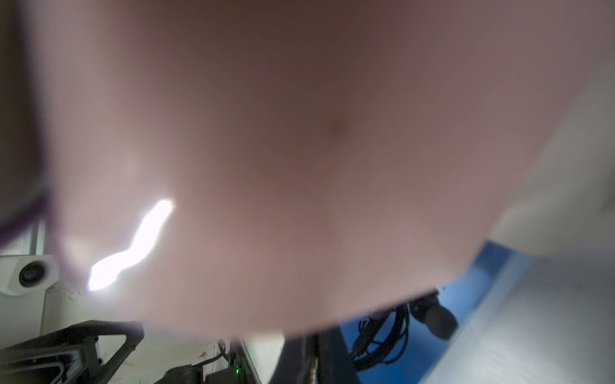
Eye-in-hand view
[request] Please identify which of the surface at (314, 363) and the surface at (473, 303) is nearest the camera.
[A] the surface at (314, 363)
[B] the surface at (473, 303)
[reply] A
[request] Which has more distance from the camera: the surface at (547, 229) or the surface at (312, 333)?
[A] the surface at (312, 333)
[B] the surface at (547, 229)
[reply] B
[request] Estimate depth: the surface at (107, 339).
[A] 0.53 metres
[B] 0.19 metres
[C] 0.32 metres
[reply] B
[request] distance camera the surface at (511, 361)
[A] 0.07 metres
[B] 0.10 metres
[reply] B
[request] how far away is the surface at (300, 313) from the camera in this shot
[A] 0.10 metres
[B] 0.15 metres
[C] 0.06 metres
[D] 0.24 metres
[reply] A
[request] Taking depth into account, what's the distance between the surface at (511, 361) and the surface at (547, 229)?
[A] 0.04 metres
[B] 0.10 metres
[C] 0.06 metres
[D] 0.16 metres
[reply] C
